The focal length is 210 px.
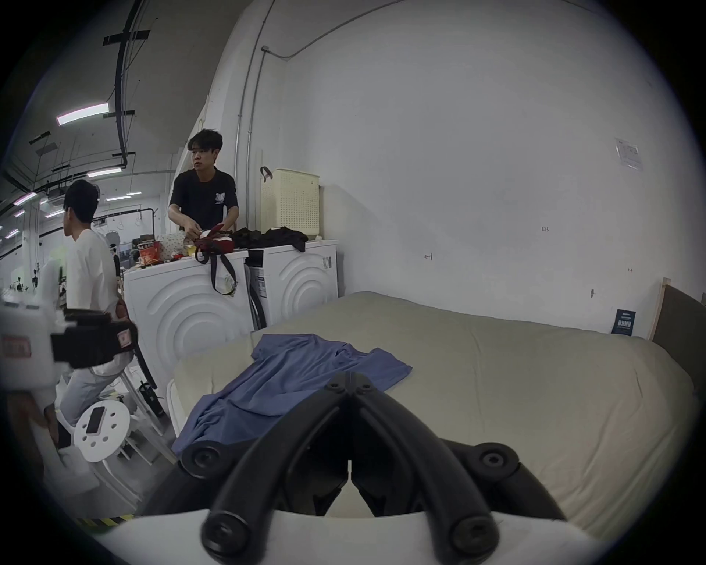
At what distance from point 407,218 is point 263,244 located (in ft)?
2.716

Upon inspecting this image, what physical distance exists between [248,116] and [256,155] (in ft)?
1.421

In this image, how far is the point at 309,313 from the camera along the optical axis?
1.008 meters

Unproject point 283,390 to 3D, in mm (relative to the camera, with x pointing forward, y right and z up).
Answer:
(484, -182, -280)

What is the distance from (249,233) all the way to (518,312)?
1566 millimetres

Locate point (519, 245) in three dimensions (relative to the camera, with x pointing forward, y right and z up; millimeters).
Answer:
(815, 824, 187)

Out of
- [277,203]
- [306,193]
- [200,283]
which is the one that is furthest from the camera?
[306,193]

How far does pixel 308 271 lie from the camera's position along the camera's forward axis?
1.193 metres

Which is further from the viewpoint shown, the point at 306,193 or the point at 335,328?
the point at 306,193

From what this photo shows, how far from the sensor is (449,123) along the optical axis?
86.4 cm

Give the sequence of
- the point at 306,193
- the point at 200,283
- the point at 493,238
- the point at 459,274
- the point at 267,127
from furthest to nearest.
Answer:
the point at 267,127, the point at 306,193, the point at 459,274, the point at 493,238, the point at 200,283

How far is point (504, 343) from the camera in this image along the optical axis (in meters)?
0.638

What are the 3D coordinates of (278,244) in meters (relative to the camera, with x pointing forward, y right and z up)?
(1.048, -0.397, 0.206)

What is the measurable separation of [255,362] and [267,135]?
6.741 ft

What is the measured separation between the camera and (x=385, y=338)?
2.480ft

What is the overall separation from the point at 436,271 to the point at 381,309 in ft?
1.282

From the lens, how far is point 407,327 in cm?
83.7

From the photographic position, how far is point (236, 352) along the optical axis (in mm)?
653

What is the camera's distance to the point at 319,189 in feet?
5.039

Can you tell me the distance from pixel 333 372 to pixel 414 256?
85.6cm

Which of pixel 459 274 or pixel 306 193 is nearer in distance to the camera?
pixel 459 274

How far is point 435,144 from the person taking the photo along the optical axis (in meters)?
0.952

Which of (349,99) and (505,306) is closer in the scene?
(505,306)
